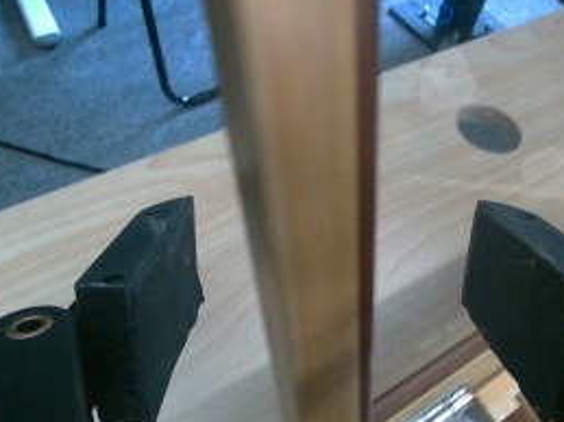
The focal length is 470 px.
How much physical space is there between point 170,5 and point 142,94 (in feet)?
1.211

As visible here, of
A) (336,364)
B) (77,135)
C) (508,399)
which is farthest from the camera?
(77,135)

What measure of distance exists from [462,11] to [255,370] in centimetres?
145.2

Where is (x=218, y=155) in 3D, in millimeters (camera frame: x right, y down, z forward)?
(-41, -36, 311)

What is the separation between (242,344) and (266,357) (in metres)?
0.014

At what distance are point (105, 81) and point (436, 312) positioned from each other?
1115 mm

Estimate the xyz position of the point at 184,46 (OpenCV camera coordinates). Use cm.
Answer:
(-26.2, -44.1, 127.0)

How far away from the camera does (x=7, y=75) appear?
3.776 ft

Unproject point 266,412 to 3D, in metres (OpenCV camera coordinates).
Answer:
(-0.007, 0.097, 0.224)

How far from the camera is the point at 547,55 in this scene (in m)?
0.412

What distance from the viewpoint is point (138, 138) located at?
1085 mm

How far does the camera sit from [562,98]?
14.96 inches

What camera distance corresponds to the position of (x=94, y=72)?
118.3cm

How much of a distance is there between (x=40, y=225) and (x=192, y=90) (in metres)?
0.973

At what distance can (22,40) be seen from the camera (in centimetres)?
122.8

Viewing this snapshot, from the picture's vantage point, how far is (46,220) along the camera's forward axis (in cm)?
27.1

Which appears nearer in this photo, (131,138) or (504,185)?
(504,185)

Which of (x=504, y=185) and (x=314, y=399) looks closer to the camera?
(x=314, y=399)

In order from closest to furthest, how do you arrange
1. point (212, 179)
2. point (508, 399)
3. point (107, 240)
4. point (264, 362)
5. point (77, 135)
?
1. point (508, 399)
2. point (264, 362)
3. point (107, 240)
4. point (212, 179)
5. point (77, 135)

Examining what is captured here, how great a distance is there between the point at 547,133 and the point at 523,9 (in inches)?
51.68

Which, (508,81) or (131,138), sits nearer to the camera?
(508,81)

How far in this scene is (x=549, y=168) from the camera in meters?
0.334

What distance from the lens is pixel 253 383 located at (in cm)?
23.1
